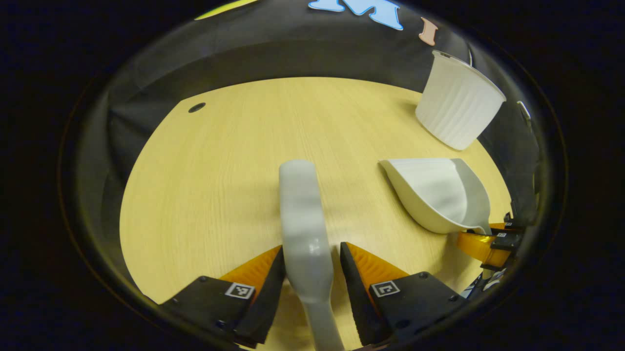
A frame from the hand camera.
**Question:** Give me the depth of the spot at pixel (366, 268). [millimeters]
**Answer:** 87 mm

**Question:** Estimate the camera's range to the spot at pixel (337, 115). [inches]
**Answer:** 10.4 in

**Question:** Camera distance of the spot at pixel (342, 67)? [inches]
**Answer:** 15.6 in

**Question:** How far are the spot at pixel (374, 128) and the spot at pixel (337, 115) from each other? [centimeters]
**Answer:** 7.4 cm

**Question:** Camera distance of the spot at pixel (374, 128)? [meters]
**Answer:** 0.253 m

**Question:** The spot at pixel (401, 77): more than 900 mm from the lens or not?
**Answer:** No

